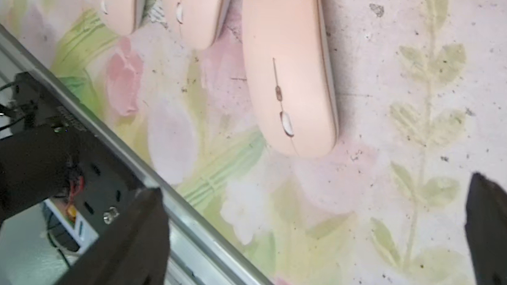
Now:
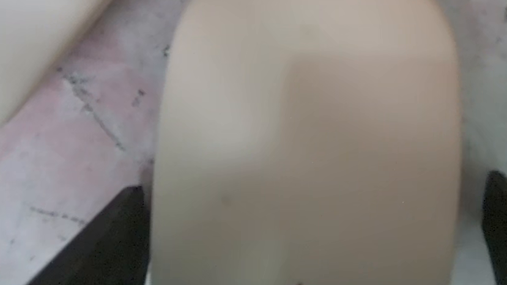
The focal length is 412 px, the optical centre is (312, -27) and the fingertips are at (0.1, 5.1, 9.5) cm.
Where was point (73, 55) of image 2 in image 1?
[227, 21]
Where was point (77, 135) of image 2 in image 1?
[236, 48]
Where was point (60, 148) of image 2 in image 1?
[232, 53]
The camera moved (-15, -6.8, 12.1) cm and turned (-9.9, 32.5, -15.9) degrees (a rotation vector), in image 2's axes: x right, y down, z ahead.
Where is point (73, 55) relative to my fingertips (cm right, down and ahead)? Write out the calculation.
Match in image 1: (227, 21)
Lens distortion: small
Without the rotation = (227, 21) rotated by (9.9, -32.5, 15.9) degrees = (-89, -123)
Parallax in y = -123 - 55 = -178 px
Pixels from centre = -123 - (-27) = -96 px
Depth = (focal length * move down - pixels from centre * move ahead) / parallax = (412 * (-6.8) - (-96) * 12.1) / (-178) = (-2801.6 - (-1161.6)) / (-178) = -1640 / (-178) = 9.2 cm
Right of the camera = (x - centre x) * depth / focal length = (73 - 312) * 9.2 / 412 = -5.3 cm
Down from the camera = (y - centre y) * depth / focal length = (55 - (-27)) * 9.2 / 412 = 1.8 cm
Offset = (right, down, depth) - fingertips = (-5.3, 1.8, 9.2) - (0.1, 5.1, 9.5) = (-5.4, -3.3, -0.3) cm
Between the fingers? no
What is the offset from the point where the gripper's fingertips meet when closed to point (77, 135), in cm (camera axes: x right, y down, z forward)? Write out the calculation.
Match in image 1: (236, 48)
Lens distortion: small
Without the rotation = (236, 48) rotated by (9.9, -32.5, 15.9) degrees = (-81, -84)
Parallax in y = -84 - 135 = -219 px
Pixels from centre = -84 - (-27) = -57 px
Depth = (focal length * move down - pixels from centre * move ahead) / parallax = (412 * (-6.8) - (-57) * 12.1) / (-219) = (-2801.6 - (-689.7)) / (-219) = -2111.9 / (-219) = 9.6 cm
Right of the camera ≈ -5.5 cm
Down from the camera ≈ 3.5 cm
Offset = (right, down, depth) - fingertips = (-5.5, 3.5, 9.6) - (0.1, 5.1, 9.5) = (-5.6, -1.6, 0.1) cm
Between the fingers? no
